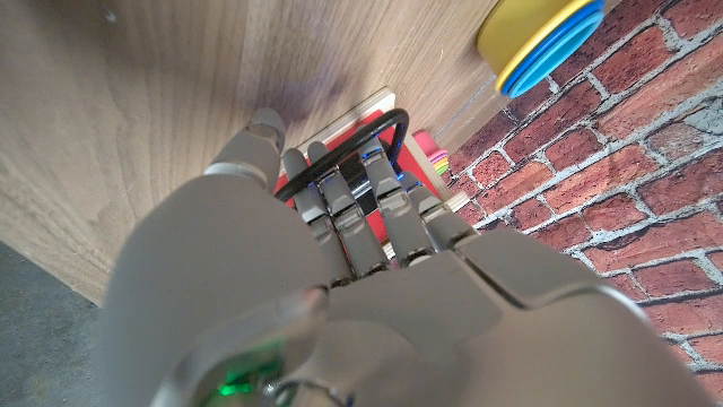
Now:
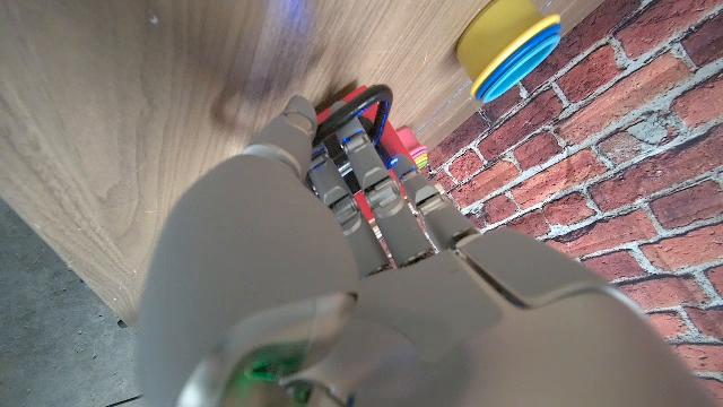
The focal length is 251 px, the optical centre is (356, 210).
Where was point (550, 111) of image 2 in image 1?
[587, 104]
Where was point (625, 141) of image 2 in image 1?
[682, 133]
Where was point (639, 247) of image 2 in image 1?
[707, 255]
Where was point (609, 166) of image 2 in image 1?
[662, 163]
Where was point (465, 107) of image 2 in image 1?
[489, 107]
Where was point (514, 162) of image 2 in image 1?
[546, 162]
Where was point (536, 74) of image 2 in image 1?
[567, 65]
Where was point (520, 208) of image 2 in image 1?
[555, 213]
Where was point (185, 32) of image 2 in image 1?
[153, 31]
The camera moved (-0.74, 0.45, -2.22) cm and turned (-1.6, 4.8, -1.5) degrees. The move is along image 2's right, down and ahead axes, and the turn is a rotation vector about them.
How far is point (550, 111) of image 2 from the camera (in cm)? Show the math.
In image 1: (587, 104)
Lens distortion: small, but non-square pixels can throw off triangulation
Depth by eye ≈ 54.0 cm
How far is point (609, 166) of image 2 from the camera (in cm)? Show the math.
In image 1: (662, 163)
Lens distortion: small
Without the rotation = (662, 163) rotated by (1.6, -4.8, 1.5) degrees = (617, 167)
Disparity in x = 617 − 609 = 8 px, too small to triangulate
Depth by eye ≈ 50.5 cm
